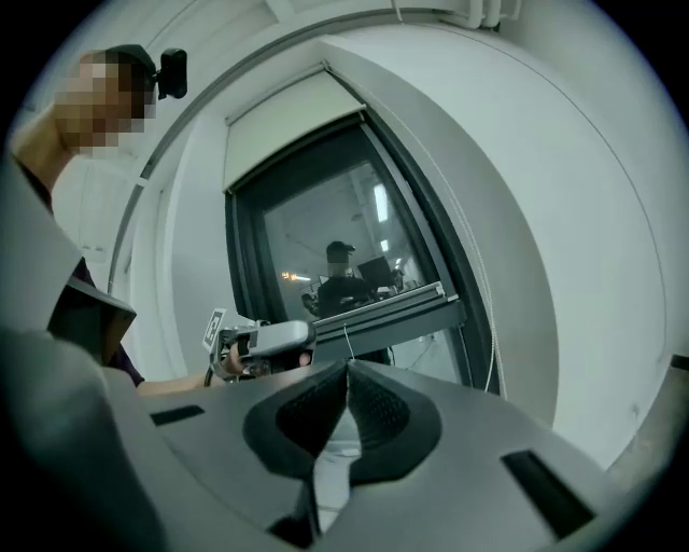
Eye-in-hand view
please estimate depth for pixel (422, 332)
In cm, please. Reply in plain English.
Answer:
Looking through the camera, pixel (422, 332) is about 42.3 centimetres away.
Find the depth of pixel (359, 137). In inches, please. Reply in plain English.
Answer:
From the lens, pixel (359, 137) is about 21.9 inches away.
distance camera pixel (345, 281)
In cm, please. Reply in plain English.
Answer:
Pixel (345, 281) has a depth from the camera of 53.3 centimetres.
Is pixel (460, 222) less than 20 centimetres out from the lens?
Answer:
No.
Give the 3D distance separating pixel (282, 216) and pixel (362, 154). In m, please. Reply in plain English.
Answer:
The real-world distance between pixel (282, 216) and pixel (362, 154) is approximately 0.409 metres.
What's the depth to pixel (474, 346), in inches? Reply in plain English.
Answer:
Pixel (474, 346) is at a depth of 15.1 inches.
